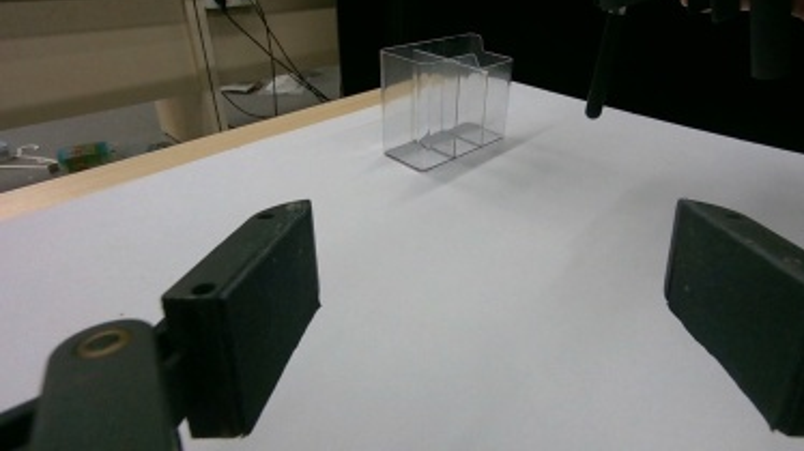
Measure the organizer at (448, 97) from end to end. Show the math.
Physical size: about 12.4 cm
Edge pixels: (444, 38), (449, 160)
Size in the image = sqrt((449 - 444)^2 + (160 - 38)^2) = 122 px
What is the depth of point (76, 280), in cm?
28.8
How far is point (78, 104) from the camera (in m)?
1.415
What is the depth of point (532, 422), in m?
0.223
